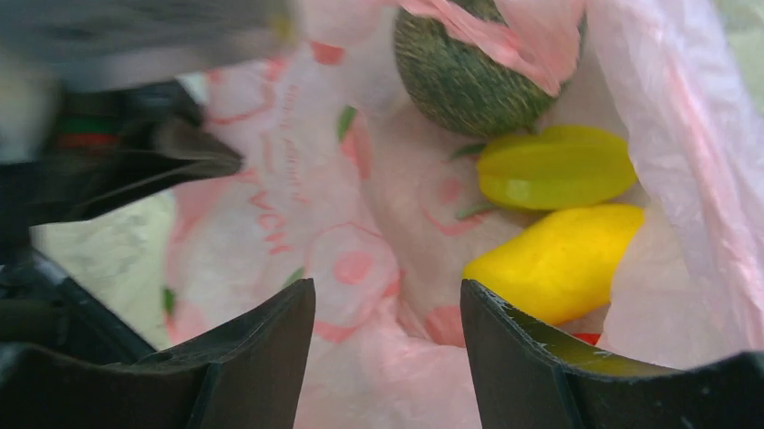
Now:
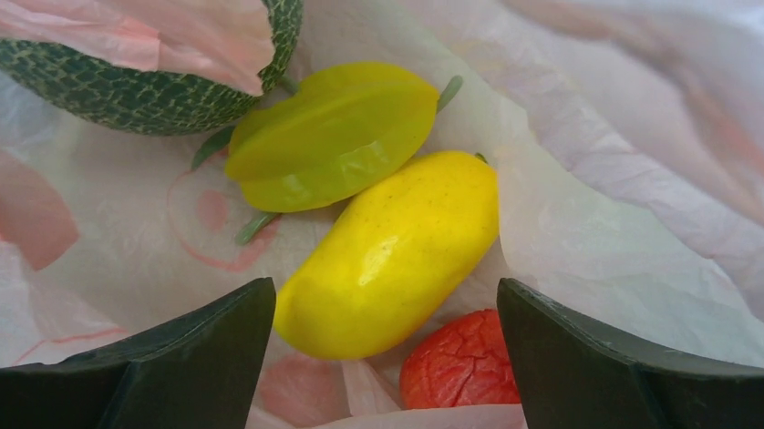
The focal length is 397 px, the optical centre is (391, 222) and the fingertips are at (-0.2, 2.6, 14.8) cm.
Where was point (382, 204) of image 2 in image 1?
[573, 223]
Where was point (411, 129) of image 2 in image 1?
[613, 181]
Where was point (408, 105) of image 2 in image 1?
[618, 163]
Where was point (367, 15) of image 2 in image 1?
[608, 98]
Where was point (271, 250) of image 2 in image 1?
[473, 231]
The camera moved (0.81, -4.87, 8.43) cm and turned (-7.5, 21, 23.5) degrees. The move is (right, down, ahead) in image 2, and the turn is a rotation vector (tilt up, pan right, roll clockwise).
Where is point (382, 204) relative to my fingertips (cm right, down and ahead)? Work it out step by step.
In image 1: (573, 223)
Lens distortion: small
With the camera's turn undone = (573, 223) rotated by (7.5, -21, -23.5) degrees = (398, 134)
Shift in y = 134 - 204 = -70 px
Pixels from centre = 134 - 222 = -88 px
Depth = (focal length × move down - pixels from centre × move ahead) / shift = (397 × (-4.87) - (-88) × 8.43) / (-70) = (-1933.39 - (-741.84)) / (-70) = -1191.55 / (-70) = 17.0 cm
Right of the camera = (x - centre x) × depth / focal length = (382 - 391) × 17.0 / 397 = -0.4 cm
Down from the camera = (y - centre y) × depth / focal length = (204 - 222) × 17.0 / 397 = -0.8 cm
From the fingertips = (right, down, depth) - fingertips = (-0.4, -0.8, 17.0) - (-0.2, 2.6, 14.8) = (-0.2, -3.4, 2.2) cm
Would the fingertips close on that exact spot? no
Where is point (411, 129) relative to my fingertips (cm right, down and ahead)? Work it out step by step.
In image 1: (613, 181)
Lens distortion: small
With the camera's turn undone = (613, 181) rotated by (7.5, -21, -23.5) degrees = (415, 85)
Shift in y = 85 - 129 = -44 px
Pixels from centre = 85 - 222 = -137 px
Depth = (focal length × move down - pixels from centre × move ahead) / shift = (397 × (-4.87) - (-137) × 8.43) / (-44) = (-1933.39 - (-1154.91)) / (-44) = -778.48 / (-44) = 17.7 cm
Right of the camera = (x - centre x) × depth / focal length = (411 - 391) × 17.7 / 397 = 0.9 cm
Down from the camera = (y - centre y) × depth / focal length = (129 - 222) × 17.7 / 397 = -4.1 cm
From the fingertips = (right, down, depth) - fingertips = (0.9, -4.1, 17.7) - (-0.2, 2.6, 14.8) = (1.1, -6.7, 2.9) cm
Would the fingertips close on that exact spot? no
